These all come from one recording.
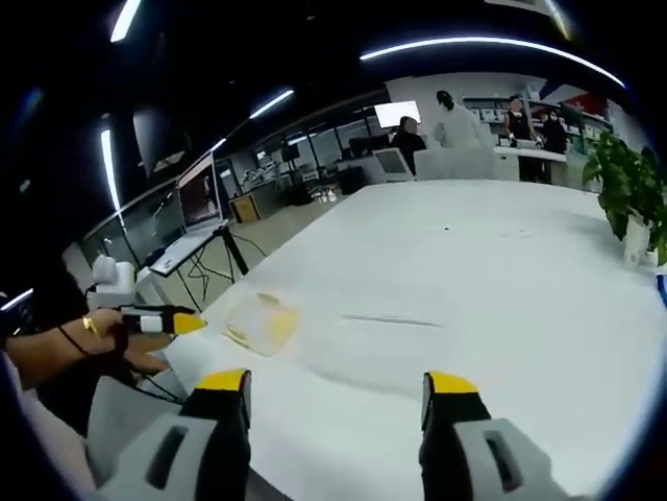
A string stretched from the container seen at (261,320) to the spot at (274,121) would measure 5.39 meters.
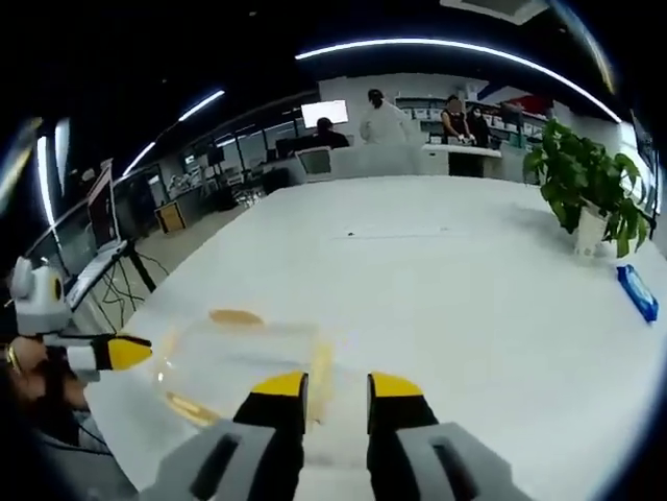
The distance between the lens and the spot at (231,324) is 0.30 meters.
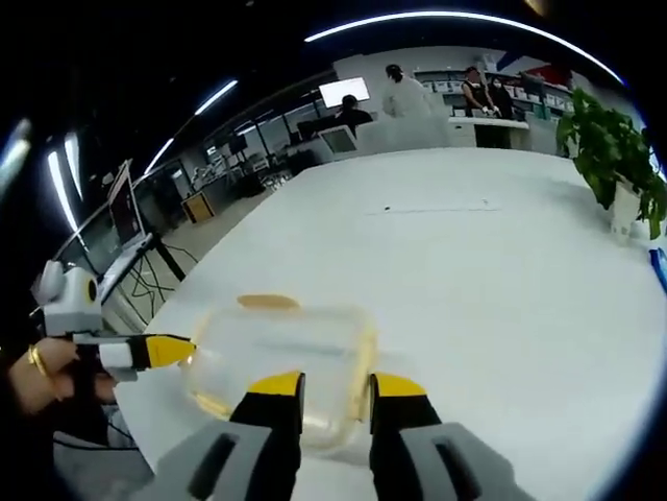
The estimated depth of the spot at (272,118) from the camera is 3.61 meters.
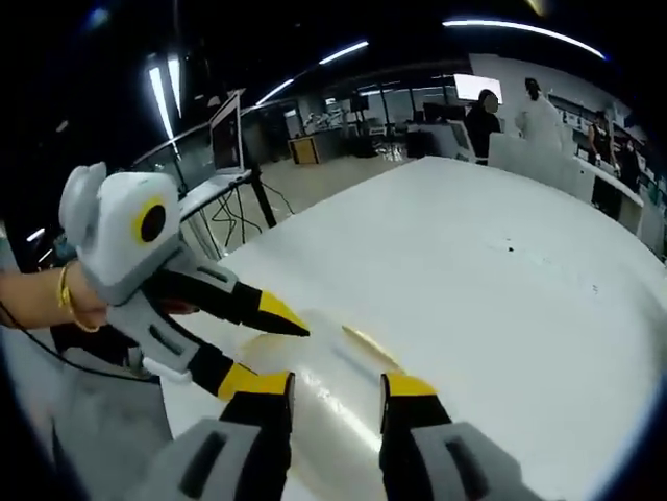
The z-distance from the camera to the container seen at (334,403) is 0.19 meters.
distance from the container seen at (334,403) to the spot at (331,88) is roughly 5.69 meters
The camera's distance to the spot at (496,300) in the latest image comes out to 0.24 meters.
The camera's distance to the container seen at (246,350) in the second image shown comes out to 0.26 meters.
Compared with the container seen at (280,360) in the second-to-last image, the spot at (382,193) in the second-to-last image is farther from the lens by 0.28 meters.
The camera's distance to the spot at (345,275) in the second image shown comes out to 0.35 meters.
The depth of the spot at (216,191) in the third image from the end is 3.89 meters.
